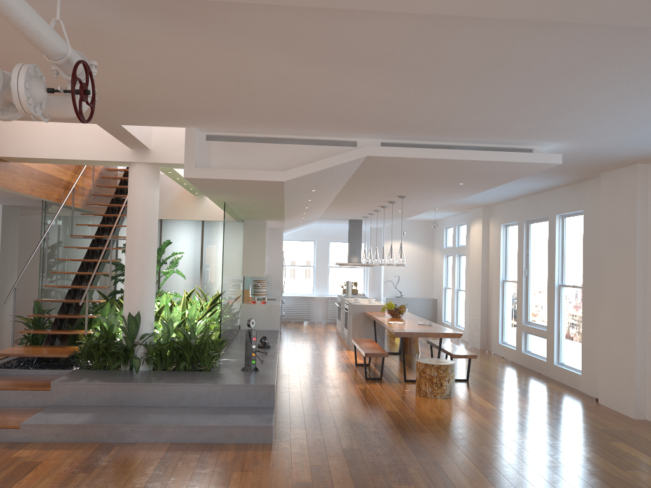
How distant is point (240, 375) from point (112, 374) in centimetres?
128

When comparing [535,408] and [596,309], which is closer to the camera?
[535,408]

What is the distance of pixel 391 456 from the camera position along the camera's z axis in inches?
180

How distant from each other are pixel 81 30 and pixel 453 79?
2122 millimetres

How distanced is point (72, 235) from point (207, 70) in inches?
207

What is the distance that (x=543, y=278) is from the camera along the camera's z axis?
8.56 meters

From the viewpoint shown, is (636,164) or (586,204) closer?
(636,164)

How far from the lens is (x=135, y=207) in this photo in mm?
6009

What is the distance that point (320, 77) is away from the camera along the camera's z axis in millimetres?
3510

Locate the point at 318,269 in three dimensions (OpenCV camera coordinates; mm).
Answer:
(-177, 681, 14921)

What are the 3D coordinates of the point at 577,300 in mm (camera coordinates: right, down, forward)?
(3373, 753, 7543)

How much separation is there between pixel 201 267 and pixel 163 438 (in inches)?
227

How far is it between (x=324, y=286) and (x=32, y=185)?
9.02m

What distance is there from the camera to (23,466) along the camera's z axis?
163 inches

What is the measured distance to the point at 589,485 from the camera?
407 centimetres

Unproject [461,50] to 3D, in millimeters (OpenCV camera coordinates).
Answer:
(723, -1032, 3005)

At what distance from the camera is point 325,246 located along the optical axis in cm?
1496

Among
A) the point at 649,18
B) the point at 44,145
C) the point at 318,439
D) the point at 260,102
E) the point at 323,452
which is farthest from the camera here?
the point at 44,145

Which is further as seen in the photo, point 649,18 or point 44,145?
point 44,145

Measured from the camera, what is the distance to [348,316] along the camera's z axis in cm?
1062

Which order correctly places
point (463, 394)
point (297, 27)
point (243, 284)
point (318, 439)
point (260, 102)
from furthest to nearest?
1. point (243, 284)
2. point (463, 394)
3. point (318, 439)
4. point (260, 102)
5. point (297, 27)

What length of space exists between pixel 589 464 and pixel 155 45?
14.4 feet

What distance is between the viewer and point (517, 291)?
366 inches
